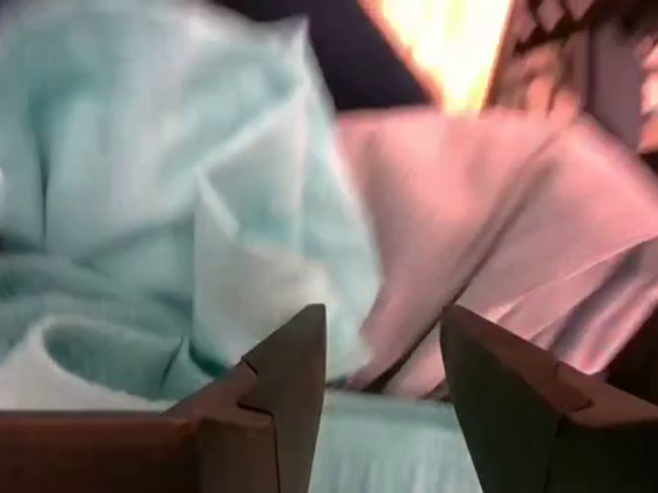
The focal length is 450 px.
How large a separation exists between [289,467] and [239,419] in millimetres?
21

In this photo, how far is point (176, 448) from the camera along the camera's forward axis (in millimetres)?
35

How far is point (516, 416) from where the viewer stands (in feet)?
0.214

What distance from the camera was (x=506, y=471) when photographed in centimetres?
6.8

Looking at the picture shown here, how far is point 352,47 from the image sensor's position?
17.7 cm

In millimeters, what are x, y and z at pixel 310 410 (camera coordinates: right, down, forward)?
(-4, 32, 86)

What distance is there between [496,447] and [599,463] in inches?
1.06

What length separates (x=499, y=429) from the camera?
2.76 inches

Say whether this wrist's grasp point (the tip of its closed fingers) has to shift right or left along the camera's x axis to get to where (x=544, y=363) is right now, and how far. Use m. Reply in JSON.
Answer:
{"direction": "right", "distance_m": 0.023}

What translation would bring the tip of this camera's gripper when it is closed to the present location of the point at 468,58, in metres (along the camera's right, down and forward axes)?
(0.111, -0.188, 0.282)

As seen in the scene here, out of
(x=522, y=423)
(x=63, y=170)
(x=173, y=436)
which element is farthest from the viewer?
(x=63, y=170)

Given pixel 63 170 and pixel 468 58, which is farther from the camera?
pixel 468 58

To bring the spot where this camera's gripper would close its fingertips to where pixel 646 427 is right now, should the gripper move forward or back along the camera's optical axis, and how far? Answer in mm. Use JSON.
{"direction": "back", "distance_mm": 69}

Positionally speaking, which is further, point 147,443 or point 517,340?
point 517,340

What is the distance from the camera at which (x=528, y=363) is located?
7.1cm

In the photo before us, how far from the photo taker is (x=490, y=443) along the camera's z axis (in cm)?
7.4

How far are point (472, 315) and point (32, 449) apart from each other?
7.9 centimetres

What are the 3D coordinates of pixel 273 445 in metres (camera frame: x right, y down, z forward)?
(-0.008, 0.027, 0.061)

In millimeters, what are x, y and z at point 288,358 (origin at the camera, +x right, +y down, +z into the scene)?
(-7, 19, 77)

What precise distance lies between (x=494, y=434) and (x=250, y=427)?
4.3 cm

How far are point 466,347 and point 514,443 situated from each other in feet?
0.071

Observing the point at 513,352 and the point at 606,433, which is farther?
the point at 513,352

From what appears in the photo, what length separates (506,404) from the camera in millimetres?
68

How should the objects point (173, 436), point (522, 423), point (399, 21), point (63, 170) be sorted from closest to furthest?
1. point (173, 436)
2. point (522, 423)
3. point (63, 170)
4. point (399, 21)

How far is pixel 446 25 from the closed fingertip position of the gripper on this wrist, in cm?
34.2

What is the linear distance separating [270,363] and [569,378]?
0.047 metres

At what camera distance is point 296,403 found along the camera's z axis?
7.5cm
